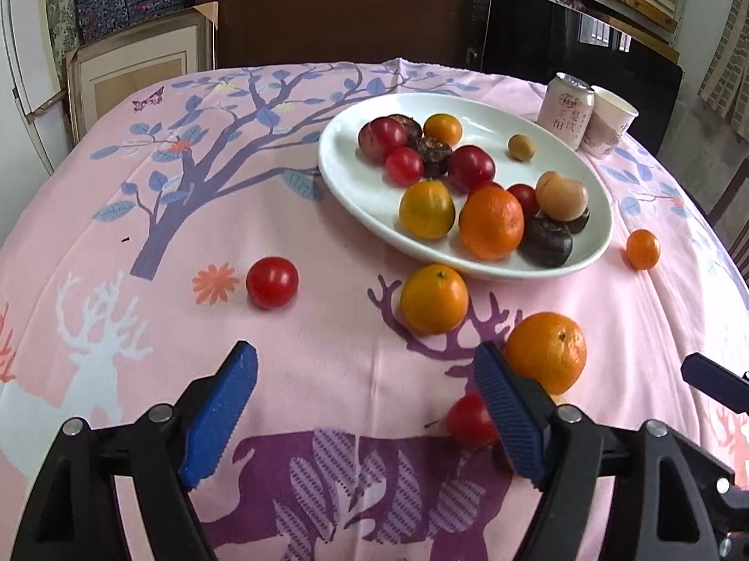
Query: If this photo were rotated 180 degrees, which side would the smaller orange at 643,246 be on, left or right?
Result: Left.
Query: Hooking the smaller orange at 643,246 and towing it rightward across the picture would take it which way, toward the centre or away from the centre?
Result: Away from the centre.
